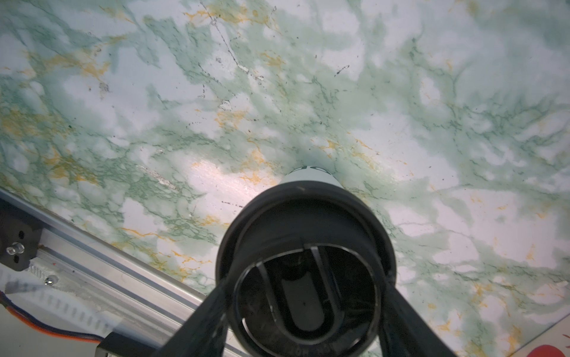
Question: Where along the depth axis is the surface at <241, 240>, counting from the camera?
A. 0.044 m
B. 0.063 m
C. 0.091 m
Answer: C

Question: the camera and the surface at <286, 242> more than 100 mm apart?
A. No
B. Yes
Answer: A

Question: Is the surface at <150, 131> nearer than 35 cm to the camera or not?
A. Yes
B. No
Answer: A

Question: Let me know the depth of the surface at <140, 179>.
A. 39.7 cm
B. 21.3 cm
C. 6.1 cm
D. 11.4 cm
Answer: B

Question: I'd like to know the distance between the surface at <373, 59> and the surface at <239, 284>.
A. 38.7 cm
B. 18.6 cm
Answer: B

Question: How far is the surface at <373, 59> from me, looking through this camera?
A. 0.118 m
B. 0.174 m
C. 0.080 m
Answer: B

